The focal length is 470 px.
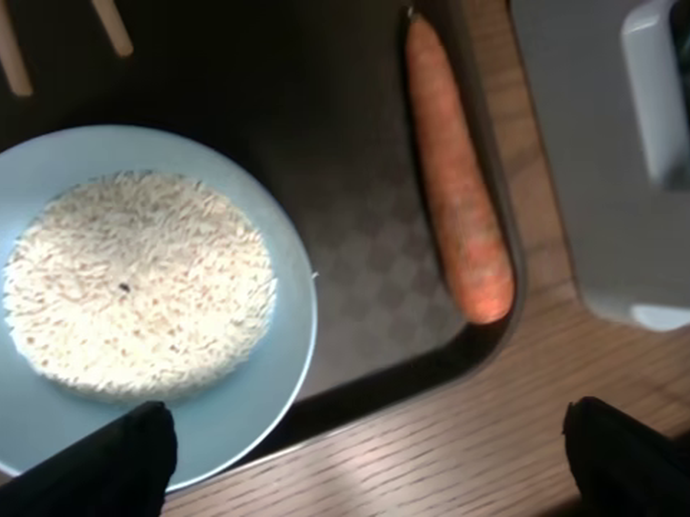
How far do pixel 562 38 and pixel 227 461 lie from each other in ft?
0.675

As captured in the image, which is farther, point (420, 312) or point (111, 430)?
point (420, 312)

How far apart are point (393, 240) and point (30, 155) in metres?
0.135

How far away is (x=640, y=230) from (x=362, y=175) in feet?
0.379

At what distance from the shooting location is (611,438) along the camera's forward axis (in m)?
0.074

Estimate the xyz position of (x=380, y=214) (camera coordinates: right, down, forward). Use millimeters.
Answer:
(16, -19, 207)

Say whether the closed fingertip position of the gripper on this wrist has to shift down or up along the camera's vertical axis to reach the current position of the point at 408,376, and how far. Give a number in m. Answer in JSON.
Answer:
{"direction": "down", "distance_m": 0.021}

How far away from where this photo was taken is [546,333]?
0.762ft

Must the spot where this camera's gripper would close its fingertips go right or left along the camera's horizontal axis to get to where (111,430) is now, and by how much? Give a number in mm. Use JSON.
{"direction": "left", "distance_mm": 43}

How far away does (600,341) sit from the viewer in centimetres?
23.8

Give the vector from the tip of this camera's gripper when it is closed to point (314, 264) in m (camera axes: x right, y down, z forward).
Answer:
(-0.017, -0.031, 0.110)

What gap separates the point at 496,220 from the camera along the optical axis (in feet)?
0.640

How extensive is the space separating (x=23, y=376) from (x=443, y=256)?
16.6cm

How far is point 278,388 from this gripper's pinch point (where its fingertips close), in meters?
0.079

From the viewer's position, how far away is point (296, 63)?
7.66 inches

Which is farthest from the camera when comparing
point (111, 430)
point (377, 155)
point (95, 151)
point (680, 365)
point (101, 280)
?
point (680, 365)

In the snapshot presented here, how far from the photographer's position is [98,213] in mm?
174

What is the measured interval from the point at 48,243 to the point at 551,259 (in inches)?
8.53

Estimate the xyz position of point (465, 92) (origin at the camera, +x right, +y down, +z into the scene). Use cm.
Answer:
(5.1, -7.0, 19.4)

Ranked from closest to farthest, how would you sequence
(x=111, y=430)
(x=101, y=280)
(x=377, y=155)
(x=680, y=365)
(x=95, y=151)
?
1. (x=111, y=430)
2. (x=95, y=151)
3. (x=101, y=280)
4. (x=377, y=155)
5. (x=680, y=365)

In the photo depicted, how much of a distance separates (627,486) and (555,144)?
17.6 centimetres

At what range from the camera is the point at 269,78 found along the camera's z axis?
0.194 m

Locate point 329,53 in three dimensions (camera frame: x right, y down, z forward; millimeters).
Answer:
(-6, -86, 196)

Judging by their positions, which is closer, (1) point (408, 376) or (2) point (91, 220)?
(2) point (91, 220)

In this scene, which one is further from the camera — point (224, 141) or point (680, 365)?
point (680, 365)

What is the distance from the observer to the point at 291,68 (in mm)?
194

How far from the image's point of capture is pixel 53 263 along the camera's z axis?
0.172 m
